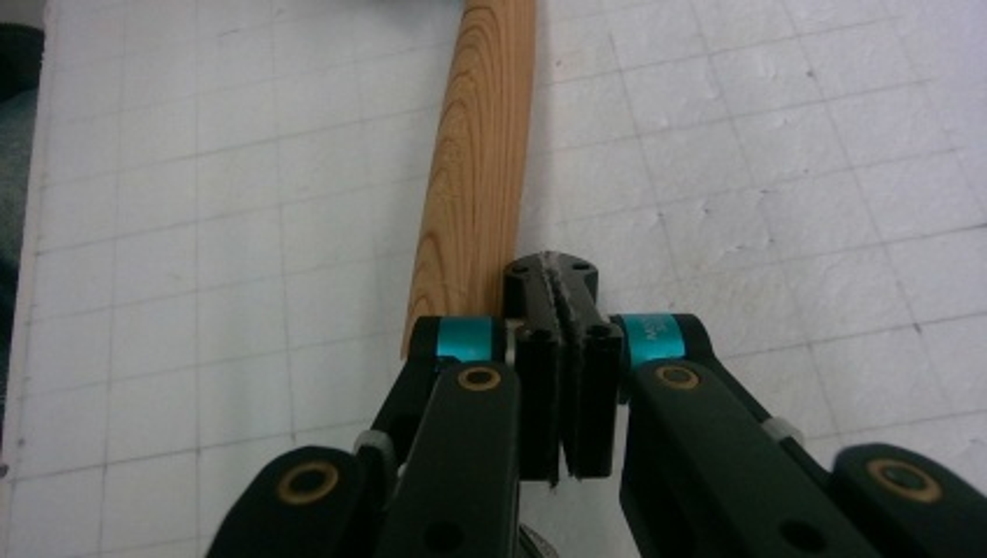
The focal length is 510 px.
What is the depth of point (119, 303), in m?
0.13
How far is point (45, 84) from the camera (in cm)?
15.4
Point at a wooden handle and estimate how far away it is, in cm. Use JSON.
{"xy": [466, 235], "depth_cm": 9.7}
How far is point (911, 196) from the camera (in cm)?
11.7
